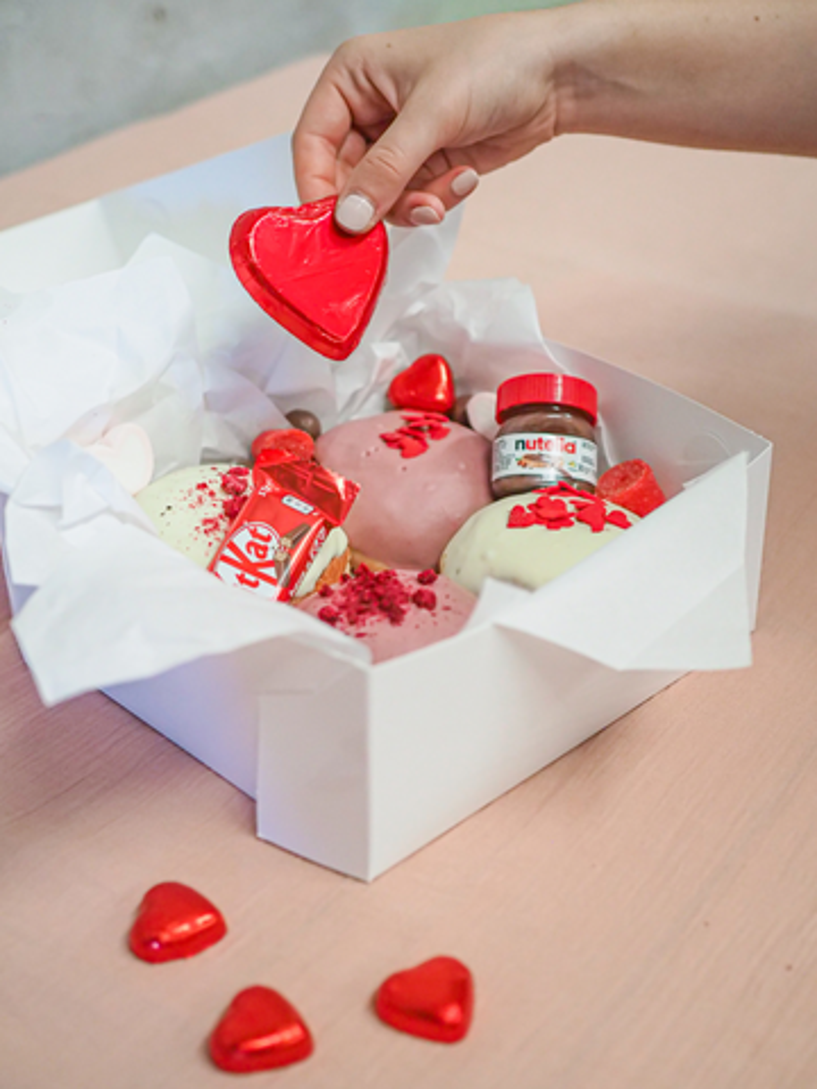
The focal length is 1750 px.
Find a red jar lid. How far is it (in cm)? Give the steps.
Position in the image: (548, 393)
Edges: (498, 393), (597, 398)
Size in pixels = √((597 - 498)² + (398 - 393)²) = 99 px
Physical size ≈ 3.9 cm
Depth = focal length · physical size / size in pixels = 1750 · 3.9 / 99 = 68.9 cm
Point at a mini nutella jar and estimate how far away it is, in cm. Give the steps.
Position in the image: (545, 434)
Edges: (525, 491), (563, 375)
Size in pixels = √((563 - 525)² + (491 - 375)²) = 122 px
Physical size ≈ 4.7 cm
Depth = focal length · physical size / size in pixels = 1750 · 4.7 / 122 = 67.4 cm
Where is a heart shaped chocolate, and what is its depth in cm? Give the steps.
Position in the image: (312, 273)
Edges: (239, 216), (368, 321)
Size in pixels = √((368 - 239)² + (321 - 216)²) = 166 px
Physical size ≈ 6.4 cm
Depth = focal length · physical size / size in pixels = 1750 · 6.4 / 166 = 67.5 cm
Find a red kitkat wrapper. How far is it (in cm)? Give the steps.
Position in the image: (282, 525)
Edges: (241, 584), (323, 468)
Size in pixels = √((323 - 241)² + (584 - 468)²) = 142 px
Physical size ≈ 5.2 cm
Depth = focal length · physical size / size in pixels = 1750 · 5.2 / 142 = 64.1 cm
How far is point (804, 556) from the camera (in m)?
0.686
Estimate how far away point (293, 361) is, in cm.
75.1
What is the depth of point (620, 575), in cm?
55.1
